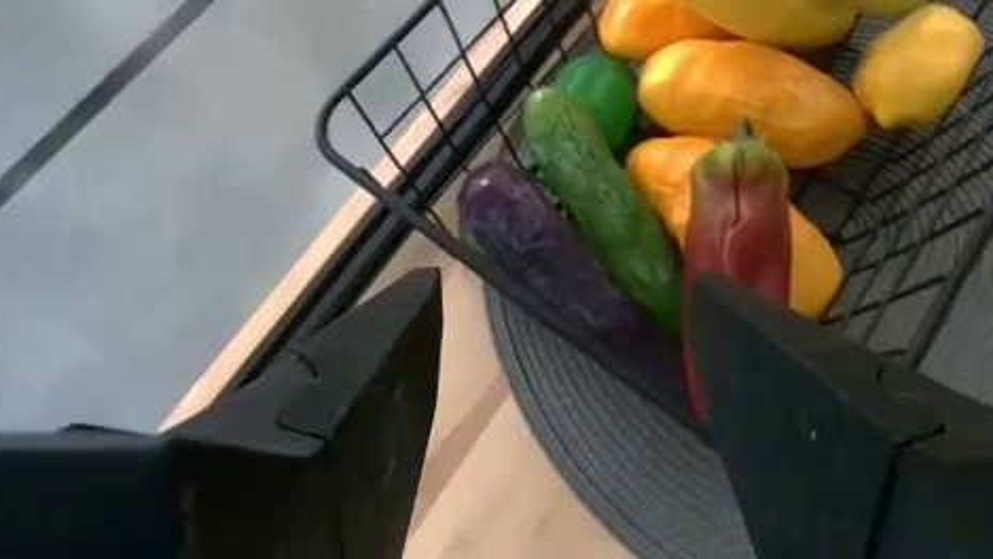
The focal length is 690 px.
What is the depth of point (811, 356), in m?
0.07
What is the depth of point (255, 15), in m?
1.67
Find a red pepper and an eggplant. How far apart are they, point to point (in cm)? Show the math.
Red pepper: at (737, 240), depth ≈ 27.0 cm
Eggplant: at (543, 257), depth ≈ 28.5 cm
Gap in the image plane ≈ 7.6 cm
Depth gap = 28.5 − 27.0 = 1.5 cm
Straight-line distance = √(gap in the image plane² + depth gap²) = √(7.6² + 1.5²) = 7.7 cm
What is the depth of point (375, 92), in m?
1.50
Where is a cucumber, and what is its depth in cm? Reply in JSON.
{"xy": [600, 195], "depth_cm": 30.8}
